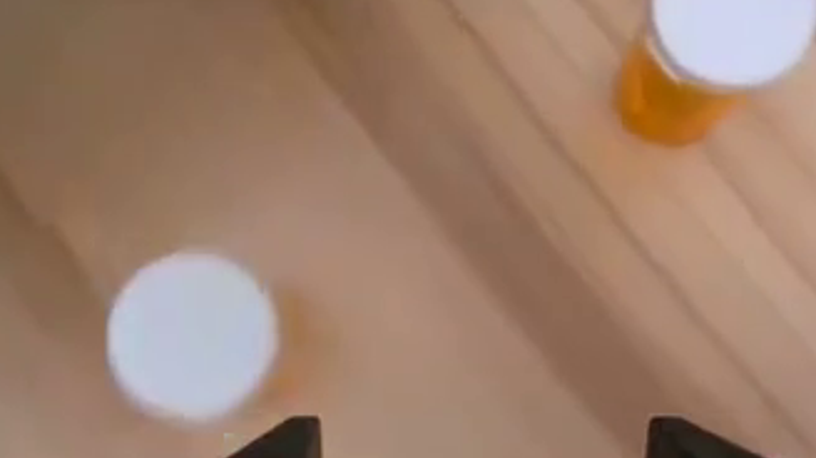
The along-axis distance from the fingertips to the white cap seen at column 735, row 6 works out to 13.8 cm.
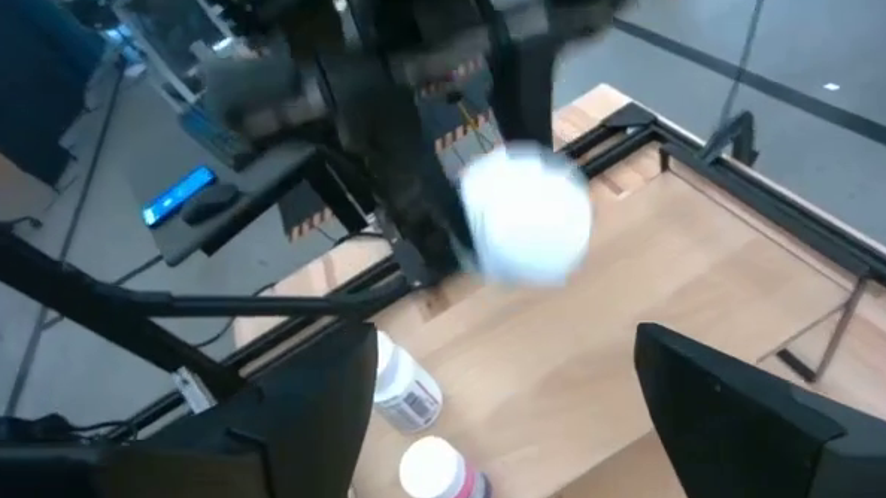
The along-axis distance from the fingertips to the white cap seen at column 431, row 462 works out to 14.6 cm.
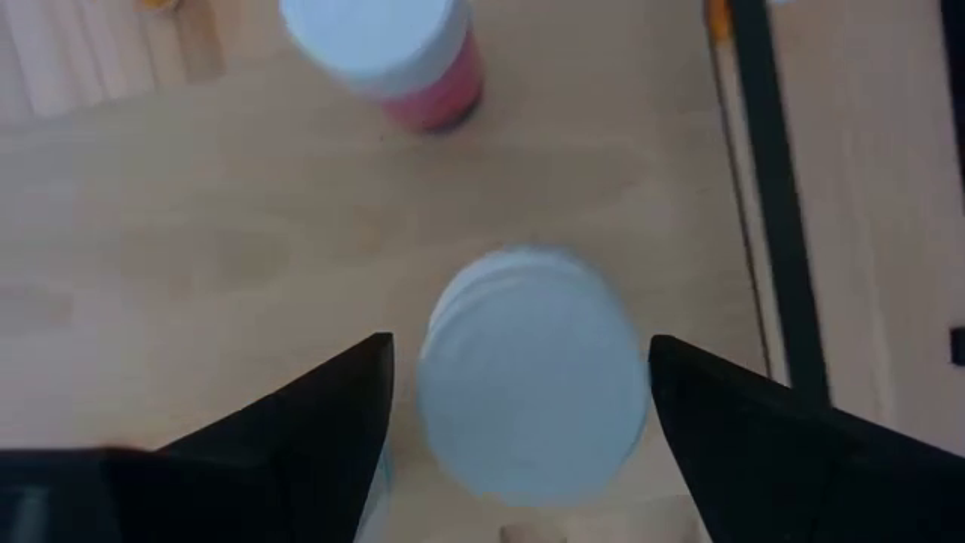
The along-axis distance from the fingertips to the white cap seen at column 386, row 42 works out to 1.7 cm.
